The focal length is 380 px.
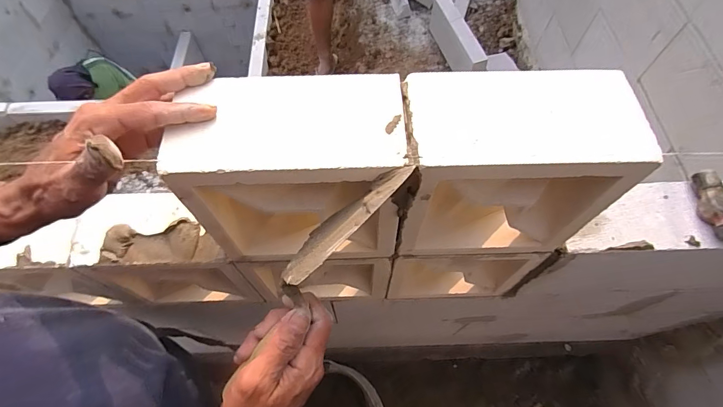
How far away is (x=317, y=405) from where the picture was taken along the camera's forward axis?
1262mm

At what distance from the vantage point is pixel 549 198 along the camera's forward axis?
0.362 meters

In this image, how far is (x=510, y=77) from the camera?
34.1 centimetres

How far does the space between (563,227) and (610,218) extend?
0.430 feet

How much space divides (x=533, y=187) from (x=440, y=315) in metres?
0.512

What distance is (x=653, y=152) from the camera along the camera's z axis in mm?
304

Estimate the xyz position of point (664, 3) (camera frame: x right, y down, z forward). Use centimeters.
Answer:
(76.7, -50.6, 96.4)

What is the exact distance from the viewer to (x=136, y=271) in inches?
19.51

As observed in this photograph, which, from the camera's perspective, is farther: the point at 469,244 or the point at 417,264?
the point at 417,264

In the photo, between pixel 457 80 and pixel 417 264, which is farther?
pixel 417 264

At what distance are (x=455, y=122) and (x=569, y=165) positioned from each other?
9.6cm

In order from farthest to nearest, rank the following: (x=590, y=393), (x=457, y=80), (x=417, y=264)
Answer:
(x=590, y=393) > (x=417, y=264) > (x=457, y=80)

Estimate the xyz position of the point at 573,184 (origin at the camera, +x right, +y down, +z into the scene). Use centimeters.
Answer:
(18.7, -1.7, 33.5)

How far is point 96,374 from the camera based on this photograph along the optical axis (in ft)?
0.993

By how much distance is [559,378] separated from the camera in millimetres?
1177

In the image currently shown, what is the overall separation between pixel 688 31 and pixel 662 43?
2.61 inches

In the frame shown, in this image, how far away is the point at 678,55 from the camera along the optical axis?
0.923 meters

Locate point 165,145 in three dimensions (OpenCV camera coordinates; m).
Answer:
(-0.160, -0.047, 0.309)

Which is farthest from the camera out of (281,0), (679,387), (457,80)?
(281,0)

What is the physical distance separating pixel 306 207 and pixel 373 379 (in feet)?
3.452

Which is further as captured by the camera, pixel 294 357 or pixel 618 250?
pixel 618 250

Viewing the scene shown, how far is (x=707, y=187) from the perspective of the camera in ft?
1.578

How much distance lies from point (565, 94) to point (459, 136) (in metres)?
0.106
